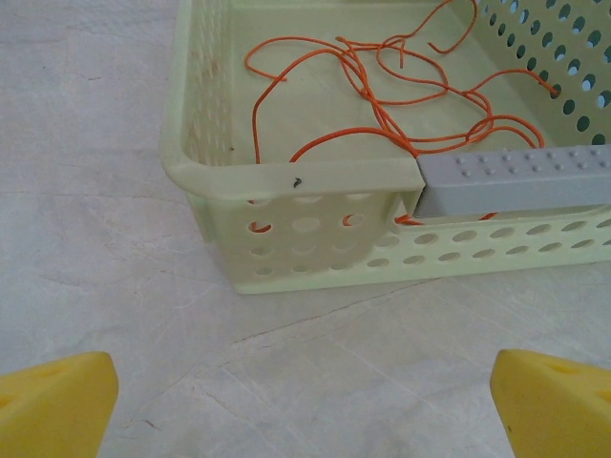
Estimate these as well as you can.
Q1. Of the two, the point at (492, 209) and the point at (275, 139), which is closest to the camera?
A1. The point at (492, 209).

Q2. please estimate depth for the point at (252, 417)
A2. 0.134 meters.

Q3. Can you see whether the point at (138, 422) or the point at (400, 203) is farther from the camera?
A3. The point at (138, 422).

